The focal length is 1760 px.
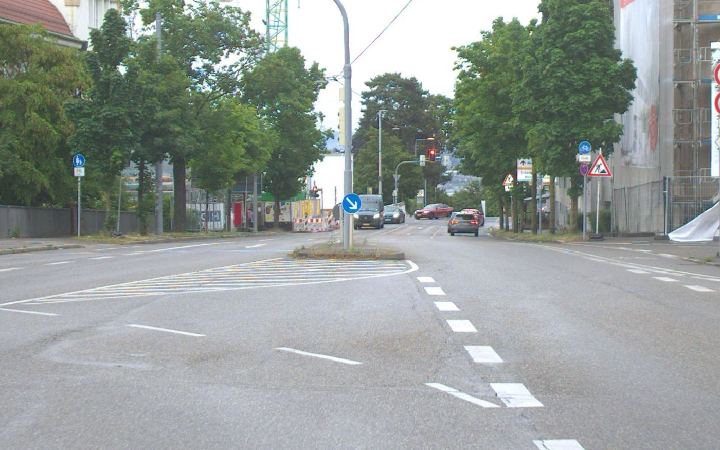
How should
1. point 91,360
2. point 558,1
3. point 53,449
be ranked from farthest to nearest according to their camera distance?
1. point 558,1
2. point 91,360
3. point 53,449

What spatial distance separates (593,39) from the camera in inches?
2324

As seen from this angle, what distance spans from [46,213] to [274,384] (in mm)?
52464

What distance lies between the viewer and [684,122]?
2347 inches

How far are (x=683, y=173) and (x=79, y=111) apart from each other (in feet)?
73.5

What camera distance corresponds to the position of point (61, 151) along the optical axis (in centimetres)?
6526

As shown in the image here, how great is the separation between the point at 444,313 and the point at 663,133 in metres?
44.9

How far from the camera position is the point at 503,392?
12.7 metres

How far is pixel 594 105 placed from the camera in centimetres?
5901

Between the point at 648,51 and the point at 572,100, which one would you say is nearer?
the point at 572,100

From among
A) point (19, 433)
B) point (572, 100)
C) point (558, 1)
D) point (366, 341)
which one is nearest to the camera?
point (19, 433)

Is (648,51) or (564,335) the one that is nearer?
(564,335)

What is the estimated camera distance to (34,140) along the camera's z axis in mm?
64013

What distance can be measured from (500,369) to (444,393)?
173 centimetres

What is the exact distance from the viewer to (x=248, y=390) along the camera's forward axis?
1245 cm

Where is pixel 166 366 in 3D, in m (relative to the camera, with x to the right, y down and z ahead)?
(-1.55, 1.13, 14.22)

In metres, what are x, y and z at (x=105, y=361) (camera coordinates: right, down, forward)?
(-2.12, 1.13, 14.68)

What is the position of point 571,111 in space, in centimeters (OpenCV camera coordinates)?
(734, -391, 6118)

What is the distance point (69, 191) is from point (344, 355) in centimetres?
5043

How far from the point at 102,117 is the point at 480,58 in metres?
22.5

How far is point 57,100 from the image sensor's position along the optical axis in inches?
2574

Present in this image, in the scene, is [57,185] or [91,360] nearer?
[91,360]

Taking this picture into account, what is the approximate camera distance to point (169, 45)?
6918cm
